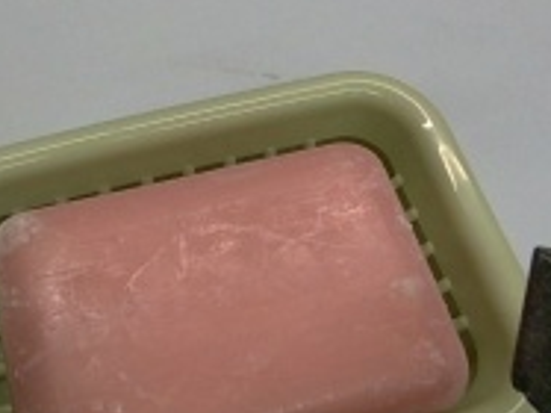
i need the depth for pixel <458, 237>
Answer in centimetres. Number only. 13.9
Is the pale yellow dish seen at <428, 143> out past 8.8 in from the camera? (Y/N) N
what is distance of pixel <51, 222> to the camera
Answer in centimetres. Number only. 10.9
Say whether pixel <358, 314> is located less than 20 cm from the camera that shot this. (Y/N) Y
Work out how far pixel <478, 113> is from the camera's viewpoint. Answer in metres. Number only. 0.192
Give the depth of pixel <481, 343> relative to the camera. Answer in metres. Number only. 0.134
